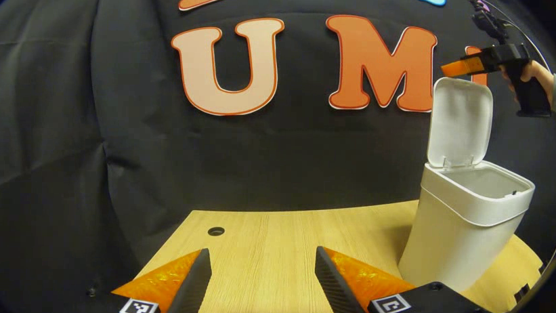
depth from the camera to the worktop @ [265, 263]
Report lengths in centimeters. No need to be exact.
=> 52 cm.
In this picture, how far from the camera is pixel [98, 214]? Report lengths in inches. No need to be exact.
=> Roughly 16 in.
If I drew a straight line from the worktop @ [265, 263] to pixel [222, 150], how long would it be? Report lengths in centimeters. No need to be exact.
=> My estimate is 39 cm.
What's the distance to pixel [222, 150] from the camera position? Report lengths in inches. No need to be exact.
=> Approximately 25 in.
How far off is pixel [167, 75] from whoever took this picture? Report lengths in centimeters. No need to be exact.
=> Roughly 53 cm from the viewpoint.
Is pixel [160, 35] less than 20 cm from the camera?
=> no
